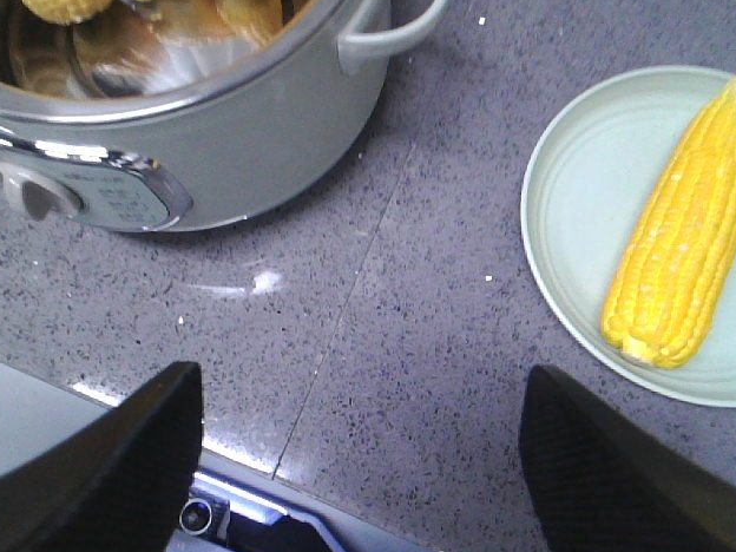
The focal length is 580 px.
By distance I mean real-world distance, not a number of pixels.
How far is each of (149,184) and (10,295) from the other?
15.2 centimetres

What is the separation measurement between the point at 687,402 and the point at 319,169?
0.790ft

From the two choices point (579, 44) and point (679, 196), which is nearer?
point (679, 196)

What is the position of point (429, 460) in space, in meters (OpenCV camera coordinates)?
(0.034, 0.100, 0.320)

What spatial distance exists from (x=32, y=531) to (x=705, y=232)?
1.053 feet

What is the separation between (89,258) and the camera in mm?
352

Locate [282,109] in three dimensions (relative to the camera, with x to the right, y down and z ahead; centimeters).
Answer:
(-3.7, -7.4, 25.7)

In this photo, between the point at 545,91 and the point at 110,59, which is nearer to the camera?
the point at 110,59

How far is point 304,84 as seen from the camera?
254 mm

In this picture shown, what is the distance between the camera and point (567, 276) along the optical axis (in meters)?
0.337

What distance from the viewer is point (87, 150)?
240mm

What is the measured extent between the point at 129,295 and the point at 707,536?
1.093ft

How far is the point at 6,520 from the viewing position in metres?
0.065

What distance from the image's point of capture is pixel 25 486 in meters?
0.073

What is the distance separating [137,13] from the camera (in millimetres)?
332

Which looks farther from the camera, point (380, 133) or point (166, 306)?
point (380, 133)

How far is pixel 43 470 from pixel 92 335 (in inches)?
11.30

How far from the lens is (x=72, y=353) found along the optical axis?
1.107 feet

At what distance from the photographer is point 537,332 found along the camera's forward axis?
13.31 inches

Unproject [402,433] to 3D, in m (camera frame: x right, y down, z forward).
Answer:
(0.020, 0.087, 0.324)

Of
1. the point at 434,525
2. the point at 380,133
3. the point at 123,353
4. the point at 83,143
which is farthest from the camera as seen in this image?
the point at 380,133

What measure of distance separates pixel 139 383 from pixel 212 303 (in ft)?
0.194

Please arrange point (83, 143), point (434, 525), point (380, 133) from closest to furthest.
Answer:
1. point (83, 143)
2. point (434, 525)
3. point (380, 133)
